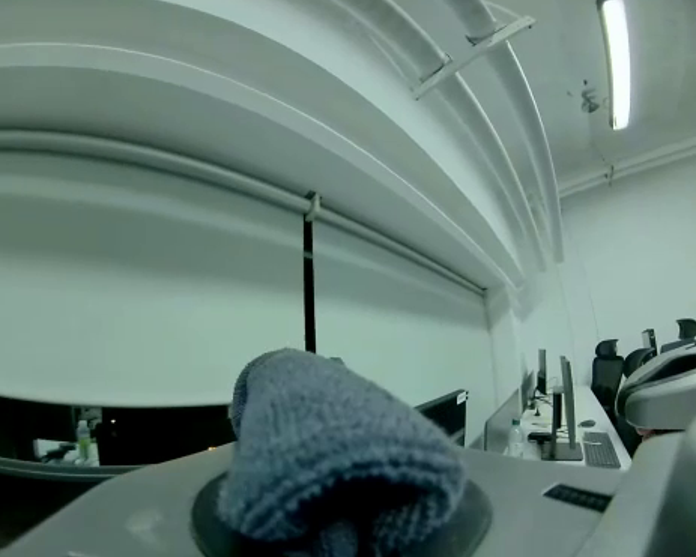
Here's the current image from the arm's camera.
**Question:** Compute the depth of the surface at (140,203) in camera coordinates.
**Answer:** 401 mm

**Question:** Compute the depth of the surface at (284,337) in camera coordinates.
**Answer:** 549 mm

**Question:** Compute the depth of the surface at (182,155) in camera coordinates.
**Answer:** 471 mm

**Question:** Compute the depth of the surface at (372,322) in camera coordinates.
**Answer:** 787 mm

**Question:** Compute the depth of the surface at (370,311) in camera coordinates.
**Answer:** 800 mm

**Question:** Compute the depth of the surface at (460,422) in camera coordinates.
**Answer:** 206 mm

**Question:** Measure the surface at (372,322) to the surface at (134,195), straight line.
**Answer:** 781 mm

